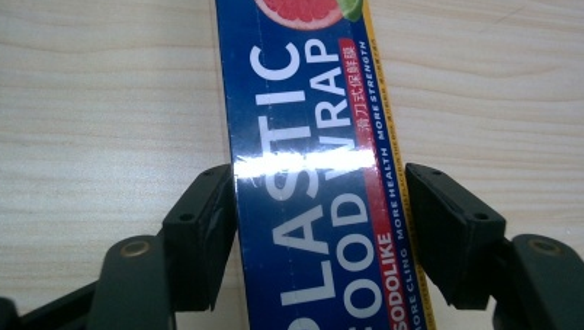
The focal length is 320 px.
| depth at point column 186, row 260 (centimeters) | 7 |
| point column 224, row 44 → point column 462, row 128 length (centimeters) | 13 |
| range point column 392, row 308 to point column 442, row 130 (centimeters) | 11 |
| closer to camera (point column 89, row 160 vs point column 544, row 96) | point column 89, row 160 |
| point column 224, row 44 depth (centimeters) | 9 |
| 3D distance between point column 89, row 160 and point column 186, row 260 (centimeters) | 8 |
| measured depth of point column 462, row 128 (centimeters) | 17 |
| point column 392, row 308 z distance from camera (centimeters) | 8 |
